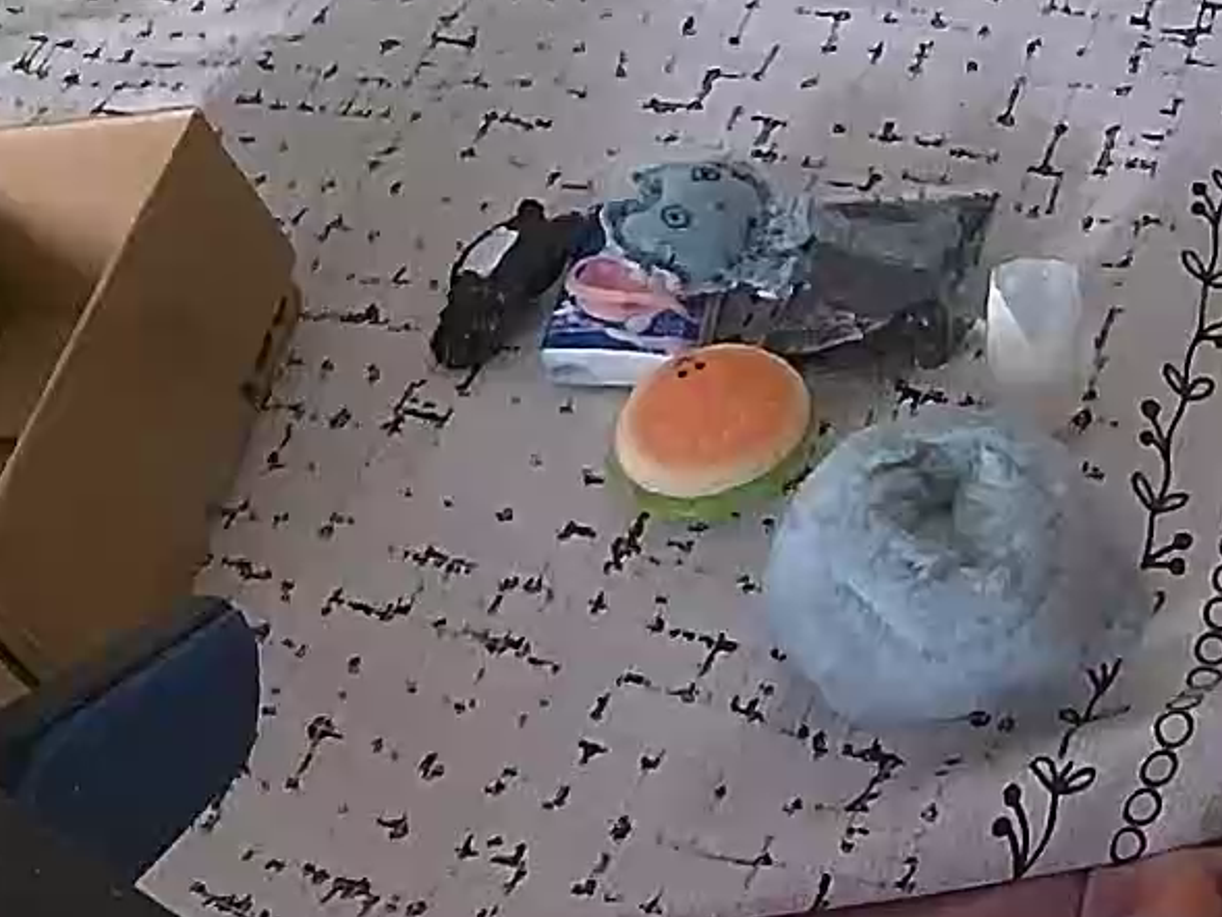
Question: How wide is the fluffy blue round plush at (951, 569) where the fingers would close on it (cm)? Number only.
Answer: 9.0

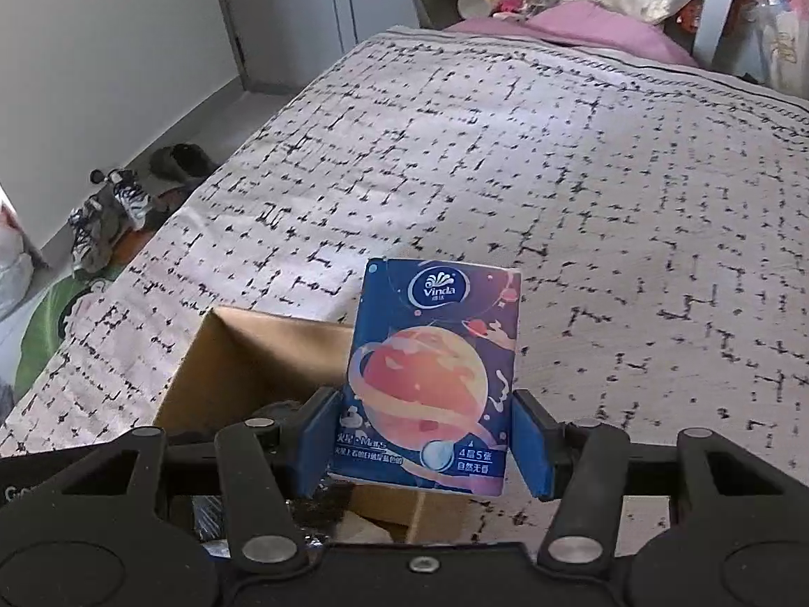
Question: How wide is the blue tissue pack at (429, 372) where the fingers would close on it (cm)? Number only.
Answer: 4.3

